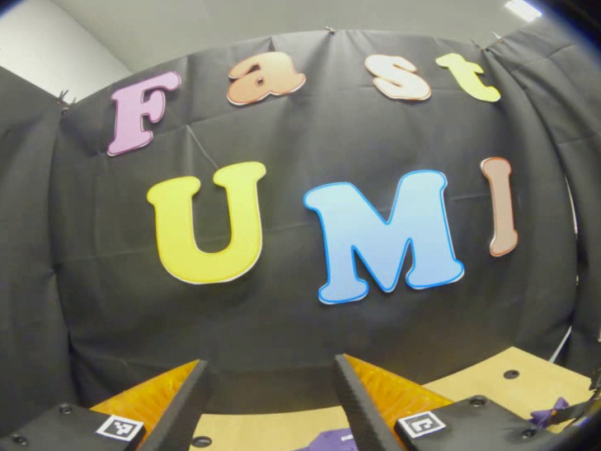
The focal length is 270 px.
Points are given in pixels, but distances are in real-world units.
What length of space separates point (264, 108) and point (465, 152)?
658 millimetres

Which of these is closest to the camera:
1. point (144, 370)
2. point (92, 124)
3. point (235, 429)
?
point (235, 429)

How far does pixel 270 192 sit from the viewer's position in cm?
70.9

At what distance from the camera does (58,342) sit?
585mm

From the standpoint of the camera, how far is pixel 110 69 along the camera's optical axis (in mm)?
1584

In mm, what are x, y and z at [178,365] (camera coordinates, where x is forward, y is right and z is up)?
(612, -351, -468)

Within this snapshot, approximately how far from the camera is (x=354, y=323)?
2.087ft

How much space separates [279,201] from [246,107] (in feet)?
1.29

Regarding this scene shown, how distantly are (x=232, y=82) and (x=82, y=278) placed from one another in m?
0.97

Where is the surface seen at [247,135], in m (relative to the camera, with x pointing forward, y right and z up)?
(0.751, -0.154, 0.314)

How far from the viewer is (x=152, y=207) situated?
2.349 feet

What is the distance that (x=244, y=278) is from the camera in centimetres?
66.2

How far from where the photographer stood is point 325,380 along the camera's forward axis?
61.6cm

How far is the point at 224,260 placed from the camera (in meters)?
0.68

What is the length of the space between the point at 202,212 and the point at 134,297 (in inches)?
14.58

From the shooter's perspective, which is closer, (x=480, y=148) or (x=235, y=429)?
(x=235, y=429)

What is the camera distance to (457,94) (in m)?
0.72

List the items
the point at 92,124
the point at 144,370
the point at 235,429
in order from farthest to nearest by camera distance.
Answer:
the point at 92,124, the point at 144,370, the point at 235,429

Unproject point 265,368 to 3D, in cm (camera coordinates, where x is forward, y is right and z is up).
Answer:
(61.3, -8.7, -43.8)

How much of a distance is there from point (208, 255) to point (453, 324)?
0.76 metres

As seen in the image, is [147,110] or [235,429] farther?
[147,110]

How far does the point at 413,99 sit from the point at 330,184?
1.499 feet
